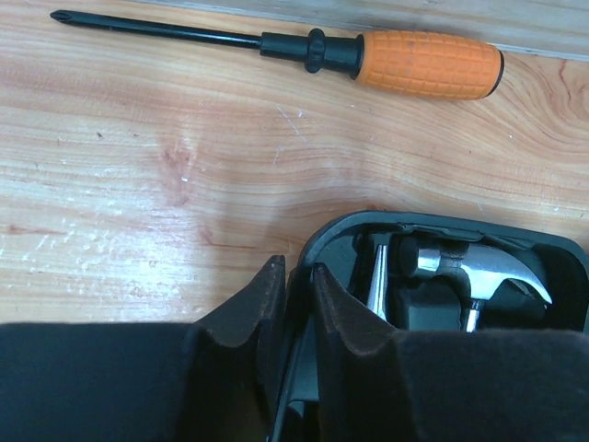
**Question:** If you want to line up with the screwdriver seen at <420, 63>, is it a left or a right move? Tell me briefly.
**Answer:** Right for the screwdriver seen at <420, 63>.

**Question:** Along the gripper's pointing direction, would the screwdriver seen at <420, 63> lie beyond a 3 centimeters advance? Reply YES or NO.
**Answer:** YES

**Question:** The gripper needs to line up with the hammer seen at <477, 267>; what side-to-side move does that take? Tell me briefly.
**Answer:** Maybe 8.0 centimeters right.

